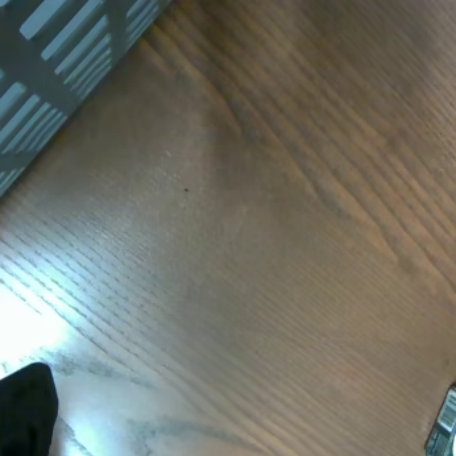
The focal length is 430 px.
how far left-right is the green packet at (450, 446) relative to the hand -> 6.3 in right
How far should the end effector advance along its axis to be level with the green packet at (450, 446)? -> 6.8 in
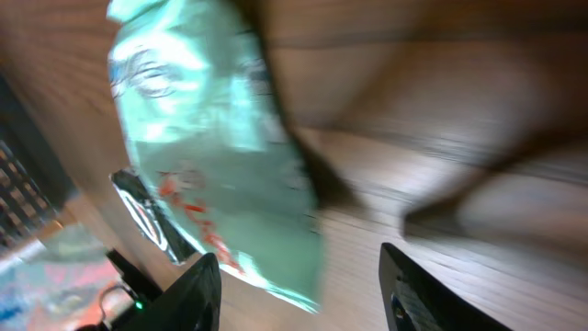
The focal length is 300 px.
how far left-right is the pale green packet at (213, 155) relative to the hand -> 0.9 in left
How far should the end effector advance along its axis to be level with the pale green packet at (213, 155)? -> 0.5 in
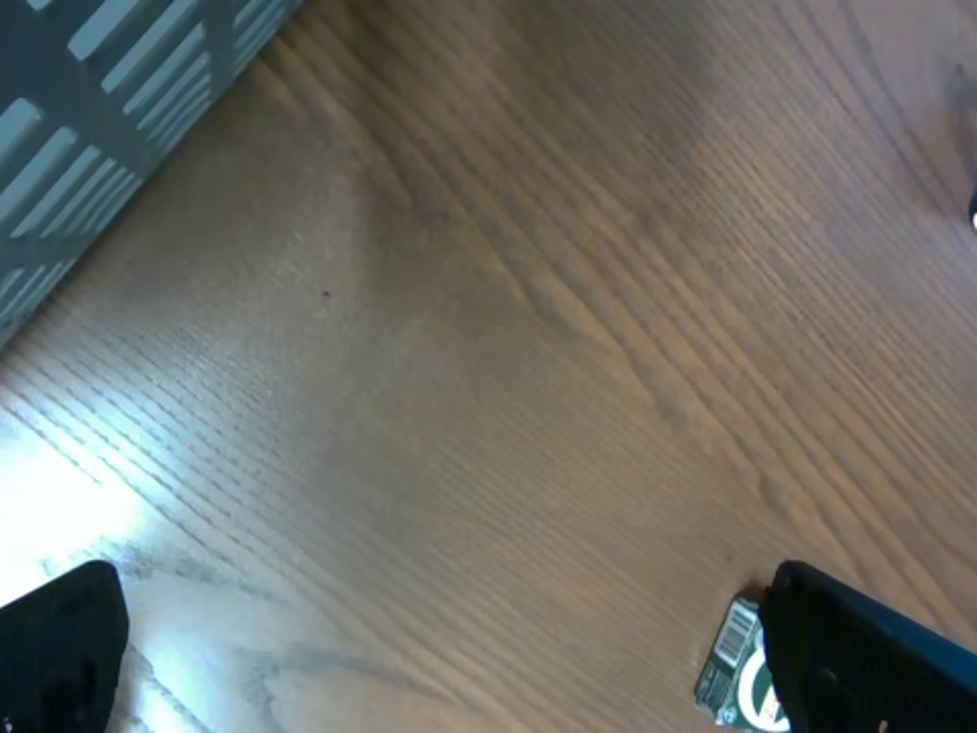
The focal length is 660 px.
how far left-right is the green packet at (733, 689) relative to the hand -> 6.3 in right
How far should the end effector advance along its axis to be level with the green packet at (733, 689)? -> 6.8 in
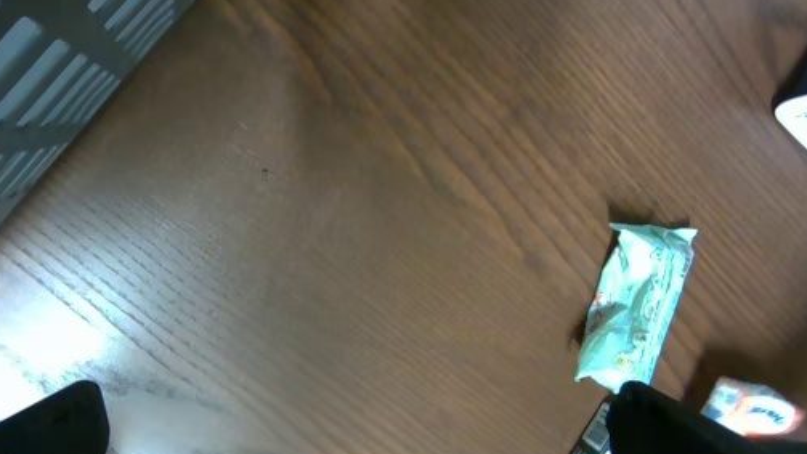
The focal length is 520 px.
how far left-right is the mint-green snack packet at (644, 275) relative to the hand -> 7.4 in right
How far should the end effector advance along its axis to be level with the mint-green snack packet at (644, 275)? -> 8.5 in
